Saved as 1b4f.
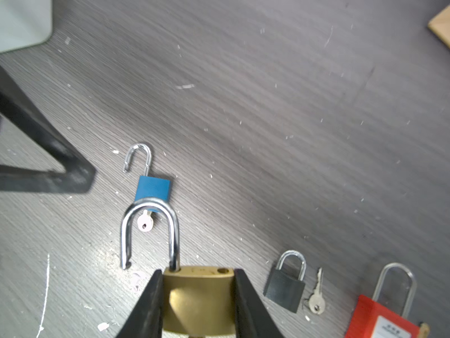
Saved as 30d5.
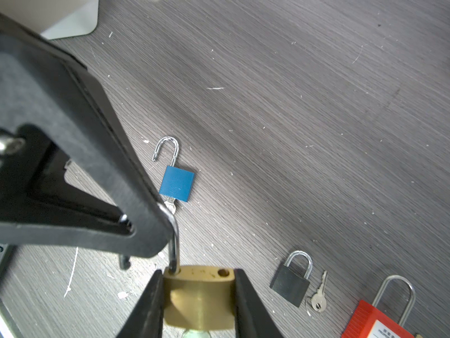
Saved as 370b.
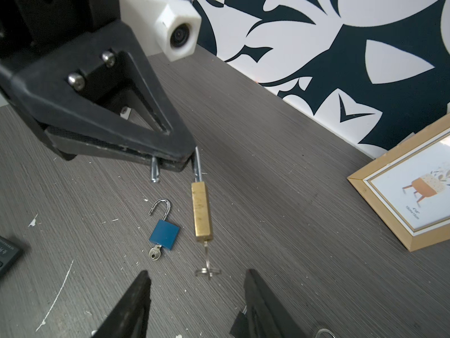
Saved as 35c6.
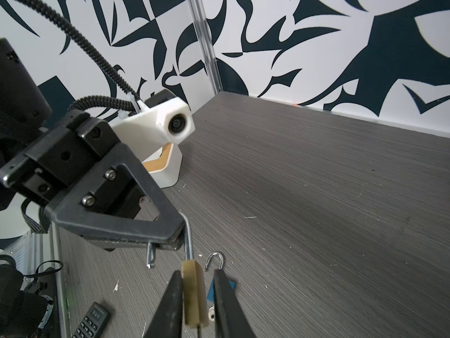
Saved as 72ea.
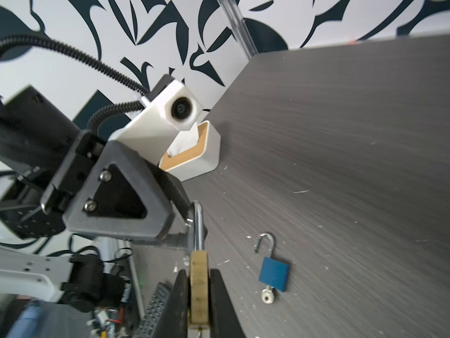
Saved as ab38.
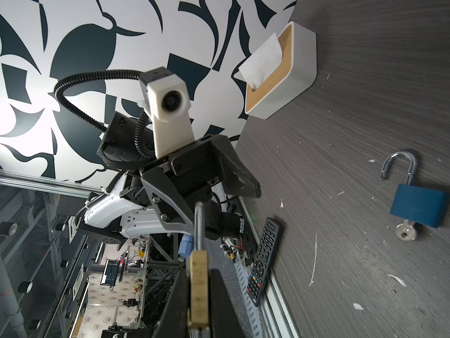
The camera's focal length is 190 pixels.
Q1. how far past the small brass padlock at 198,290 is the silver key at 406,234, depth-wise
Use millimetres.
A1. About 161 millimeters

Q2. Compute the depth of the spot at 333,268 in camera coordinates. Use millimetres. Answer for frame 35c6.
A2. About 297 millimeters

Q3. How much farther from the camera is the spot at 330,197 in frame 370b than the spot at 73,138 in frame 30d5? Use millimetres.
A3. 347 millimeters

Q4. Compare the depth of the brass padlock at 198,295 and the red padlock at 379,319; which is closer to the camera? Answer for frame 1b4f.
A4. The brass padlock

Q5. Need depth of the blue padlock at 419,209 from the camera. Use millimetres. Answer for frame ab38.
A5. About 224 millimeters

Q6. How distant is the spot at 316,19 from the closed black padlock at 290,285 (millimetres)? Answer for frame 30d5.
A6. About 327 millimeters

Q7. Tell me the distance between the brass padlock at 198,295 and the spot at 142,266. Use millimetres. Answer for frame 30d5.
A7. About 166 millimeters

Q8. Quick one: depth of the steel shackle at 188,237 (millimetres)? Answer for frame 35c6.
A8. About 111 millimeters

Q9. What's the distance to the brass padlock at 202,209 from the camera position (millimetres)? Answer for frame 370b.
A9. About 97 millimeters

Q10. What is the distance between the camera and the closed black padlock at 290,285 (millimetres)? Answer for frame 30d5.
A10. About 209 millimeters

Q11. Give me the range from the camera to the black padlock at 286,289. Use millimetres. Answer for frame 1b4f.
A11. About 190 millimeters

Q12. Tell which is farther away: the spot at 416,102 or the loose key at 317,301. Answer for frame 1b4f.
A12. The spot at 416,102

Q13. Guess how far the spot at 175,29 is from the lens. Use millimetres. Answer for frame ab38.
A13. About 533 millimeters

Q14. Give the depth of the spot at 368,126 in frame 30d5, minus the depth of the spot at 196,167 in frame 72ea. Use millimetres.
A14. -226 millimeters

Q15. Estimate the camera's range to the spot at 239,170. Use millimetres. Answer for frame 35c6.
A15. About 464 millimeters

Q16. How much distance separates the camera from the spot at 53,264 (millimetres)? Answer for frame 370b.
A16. About 242 millimeters

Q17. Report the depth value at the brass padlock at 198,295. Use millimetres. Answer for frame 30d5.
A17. About 84 millimeters

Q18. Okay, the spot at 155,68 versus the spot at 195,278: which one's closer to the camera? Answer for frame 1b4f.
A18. The spot at 195,278

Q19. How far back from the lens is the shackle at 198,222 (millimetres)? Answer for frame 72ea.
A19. About 126 millimeters

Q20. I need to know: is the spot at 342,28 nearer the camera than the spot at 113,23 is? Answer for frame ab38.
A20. Yep

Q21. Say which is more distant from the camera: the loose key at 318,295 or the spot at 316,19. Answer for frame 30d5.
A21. The spot at 316,19

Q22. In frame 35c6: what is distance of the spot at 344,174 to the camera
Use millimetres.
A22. About 393 millimeters

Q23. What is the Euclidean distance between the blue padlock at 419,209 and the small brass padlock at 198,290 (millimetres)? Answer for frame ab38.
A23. About 255 millimeters

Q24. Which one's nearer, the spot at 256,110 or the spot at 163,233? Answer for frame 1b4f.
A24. The spot at 163,233

